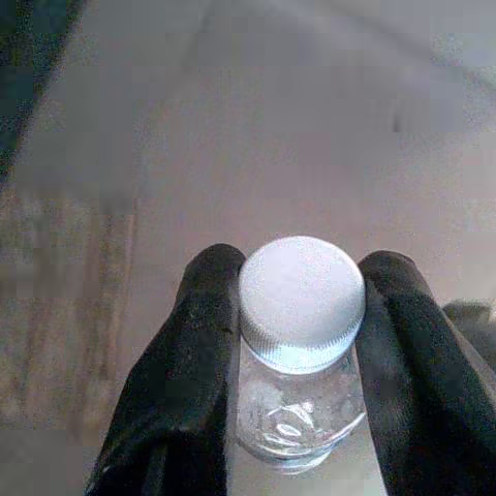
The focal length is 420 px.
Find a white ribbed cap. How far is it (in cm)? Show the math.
Location: (302, 288)
Opposite edges: (301, 237), (301, 373)
Span in pixels = 373 - 237 = 136 px
Actual span ≈ 2.9 cm
Distance = focal length × actual span / span in pixels = 420 × 2.9 / 136 = 9.0 cm
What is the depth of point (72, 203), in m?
0.685
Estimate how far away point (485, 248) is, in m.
0.600
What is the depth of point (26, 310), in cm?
72.3
